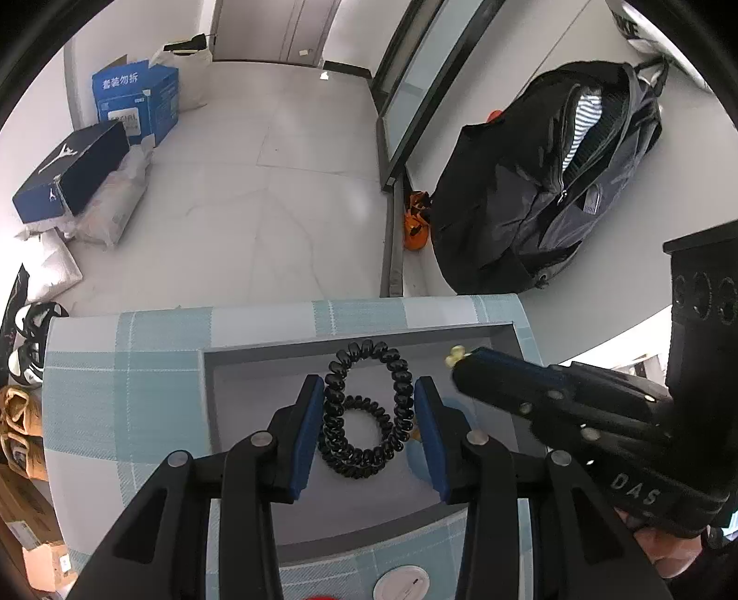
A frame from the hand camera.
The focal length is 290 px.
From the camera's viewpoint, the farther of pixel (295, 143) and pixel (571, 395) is pixel (295, 143).
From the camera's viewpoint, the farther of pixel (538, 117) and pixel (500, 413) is pixel (538, 117).
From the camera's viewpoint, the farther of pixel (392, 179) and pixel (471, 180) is pixel (392, 179).
